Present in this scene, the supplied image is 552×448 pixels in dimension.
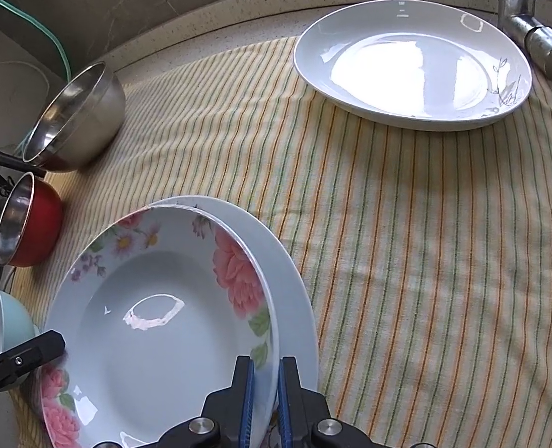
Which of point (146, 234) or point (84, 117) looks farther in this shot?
point (84, 117)

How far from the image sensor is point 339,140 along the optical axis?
0.197 m

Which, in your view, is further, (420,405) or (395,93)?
(395,93)

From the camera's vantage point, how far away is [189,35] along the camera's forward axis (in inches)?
17.27

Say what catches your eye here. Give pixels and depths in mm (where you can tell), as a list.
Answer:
- floral plate [156,339]: 165 mm
- plain white plate [293,288]: 139 mm
- faucet [535,26]

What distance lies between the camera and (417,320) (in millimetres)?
141

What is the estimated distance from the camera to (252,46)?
30.1 centimetres

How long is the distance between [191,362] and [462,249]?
0.159 metres

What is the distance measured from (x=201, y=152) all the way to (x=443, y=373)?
0.739 ft

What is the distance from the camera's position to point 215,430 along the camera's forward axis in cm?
6.6

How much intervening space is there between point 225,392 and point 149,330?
0.102 metres

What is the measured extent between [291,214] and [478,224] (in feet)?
0.367

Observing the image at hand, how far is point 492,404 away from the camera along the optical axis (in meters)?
0.107

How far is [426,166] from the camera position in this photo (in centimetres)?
17.3

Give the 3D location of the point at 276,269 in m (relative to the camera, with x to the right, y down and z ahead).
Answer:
(0.000, 0.021, 0.142)

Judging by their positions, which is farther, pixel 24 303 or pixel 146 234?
pixel 24 303

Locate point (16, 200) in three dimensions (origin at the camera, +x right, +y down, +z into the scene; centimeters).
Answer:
(-32.0, -4.9, 29.0)

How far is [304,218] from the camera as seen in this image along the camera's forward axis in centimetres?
18.7
